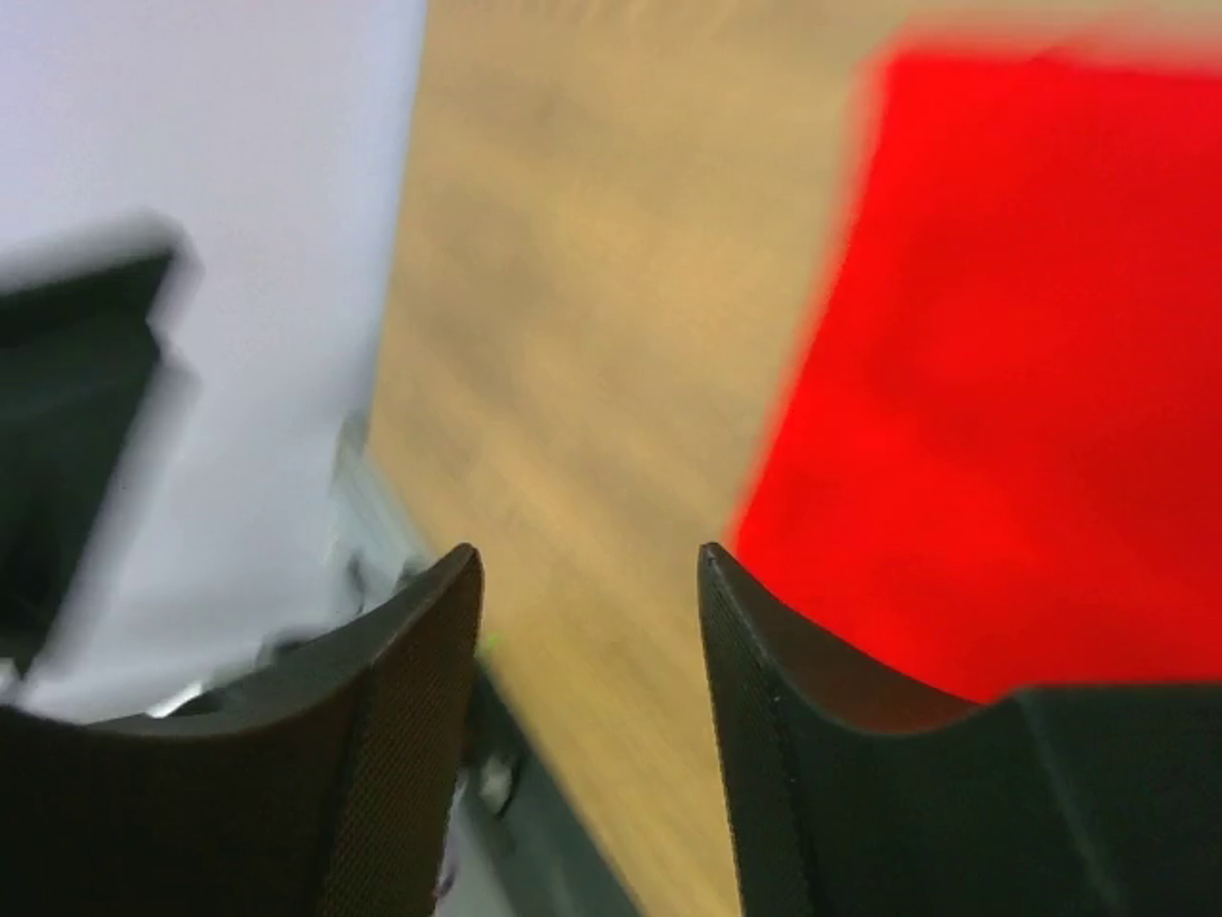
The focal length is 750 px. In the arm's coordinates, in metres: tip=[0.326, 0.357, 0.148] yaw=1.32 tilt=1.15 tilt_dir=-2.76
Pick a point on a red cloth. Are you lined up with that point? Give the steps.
Red cloth: pixel (986, 501)
Going straight down, the gripper lands at: (905, 517)
Error right in the picture ≈ 0.023 m
Error up in the picture ≈ 0.007 m
Picture right, in the arm's axes = (cos(yaw), sin(yaw)) = (cos(1.32), sin(1.32)) = (0.248, 0.969)
Picture up, in the arm's axes = (-sin(yaw), cos(yaw)) = (-0.969, 0.248)
Move = error right × picture right + error up × picture up = 0.023 × (0.248, 0.969) + 0.007 × (-0.969, 0.248) = (-0.001, 0.024) m
New position = tip + move = (0.326, 0.357) + (-0.001, 0.024) = (0.325, 0.381) m
Length of the move = √((-0.001)² + 0.024²) = 0.024 m
Lined up (within 0.02 m)? 0.024 ≥ 0.02, so no
